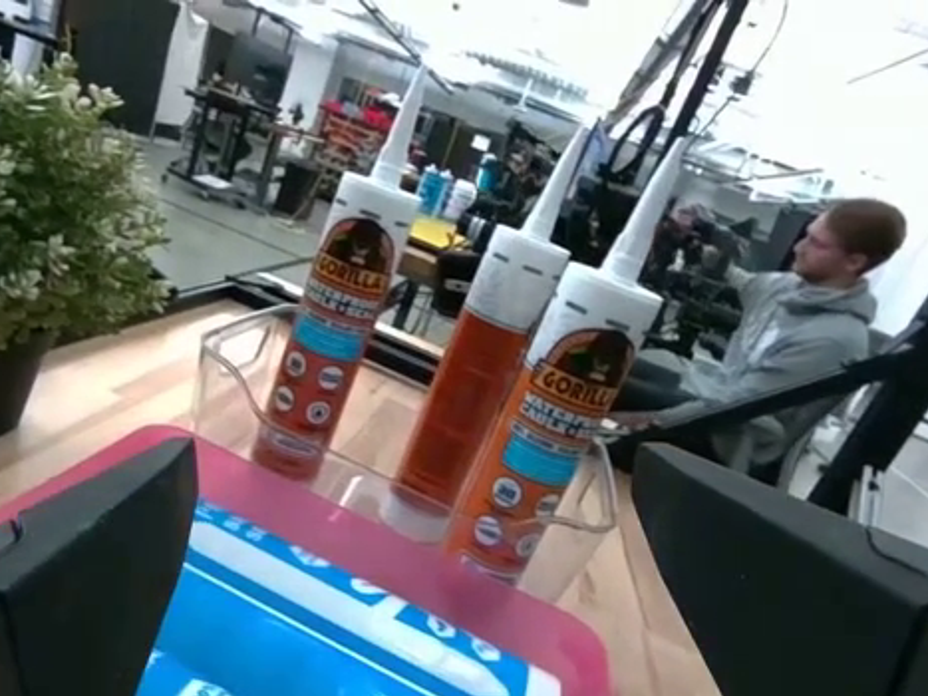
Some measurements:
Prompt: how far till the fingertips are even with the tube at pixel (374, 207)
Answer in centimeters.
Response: 27.9 cm

